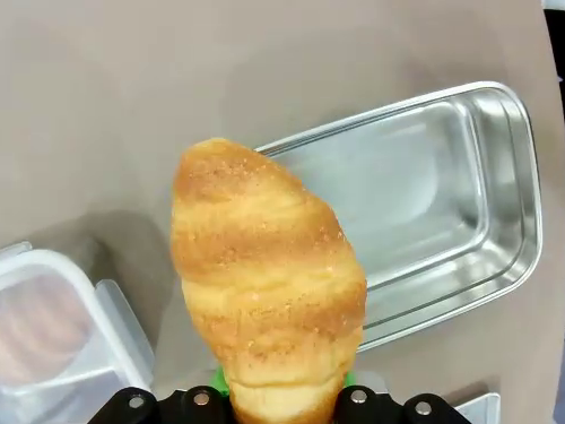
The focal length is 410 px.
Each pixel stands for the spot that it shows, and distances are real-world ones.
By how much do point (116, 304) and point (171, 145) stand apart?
0.10m

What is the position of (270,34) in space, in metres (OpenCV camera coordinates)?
(-0.007, -0.104, 0.226)

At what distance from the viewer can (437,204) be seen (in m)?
0.26

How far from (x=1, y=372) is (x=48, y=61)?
23.7 cm

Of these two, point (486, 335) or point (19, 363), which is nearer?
point (19, 363)

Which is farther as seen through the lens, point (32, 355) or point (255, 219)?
point (32, 355)

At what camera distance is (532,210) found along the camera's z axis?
0.700 feet

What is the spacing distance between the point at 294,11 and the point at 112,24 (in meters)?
0.11

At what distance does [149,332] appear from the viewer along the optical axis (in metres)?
0.27

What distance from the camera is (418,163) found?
248 millimetres

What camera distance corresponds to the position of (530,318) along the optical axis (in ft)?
0.98

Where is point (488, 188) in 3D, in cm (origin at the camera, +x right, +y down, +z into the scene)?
(13.2, -1.6, 24.2)

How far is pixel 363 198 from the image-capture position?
0.25 meters

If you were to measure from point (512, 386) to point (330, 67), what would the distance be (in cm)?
32.1

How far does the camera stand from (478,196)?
0.25m

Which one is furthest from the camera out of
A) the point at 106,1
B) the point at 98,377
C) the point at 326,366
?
the point at 98,377

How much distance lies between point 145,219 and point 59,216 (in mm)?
61

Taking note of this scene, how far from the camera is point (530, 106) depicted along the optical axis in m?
0.25

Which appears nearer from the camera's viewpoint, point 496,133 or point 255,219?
point 255,219

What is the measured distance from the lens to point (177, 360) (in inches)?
10.99

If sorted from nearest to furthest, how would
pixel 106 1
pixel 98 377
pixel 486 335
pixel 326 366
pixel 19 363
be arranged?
1. pixel 326 366
2. pixel 106 1
3. pixel 19 363
4. pixel 98 377
5. pixel 486 335

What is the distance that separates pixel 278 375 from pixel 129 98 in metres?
0.19

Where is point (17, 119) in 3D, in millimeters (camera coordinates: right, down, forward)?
(-171, -62, 223)
